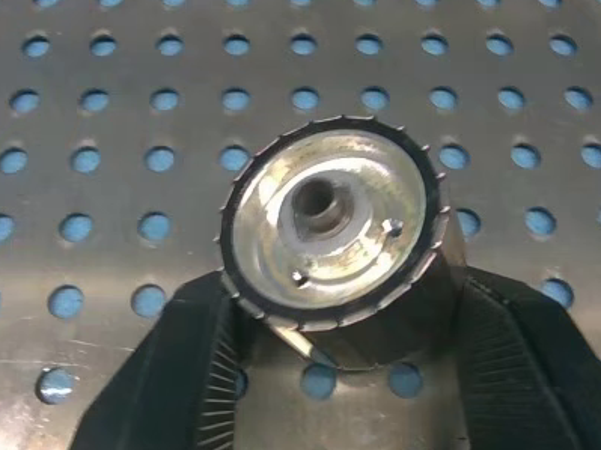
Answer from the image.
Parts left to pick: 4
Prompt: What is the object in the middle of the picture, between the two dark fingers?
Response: a shiny metal roller

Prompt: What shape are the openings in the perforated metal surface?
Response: round

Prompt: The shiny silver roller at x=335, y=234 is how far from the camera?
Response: About 90 mm.

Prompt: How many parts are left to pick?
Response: 4 parts

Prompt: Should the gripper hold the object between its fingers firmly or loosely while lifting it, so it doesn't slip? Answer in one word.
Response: firmly

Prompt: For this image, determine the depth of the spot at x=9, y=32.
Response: About 143 mm.

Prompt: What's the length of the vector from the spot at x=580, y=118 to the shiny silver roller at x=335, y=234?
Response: About 81 mm.

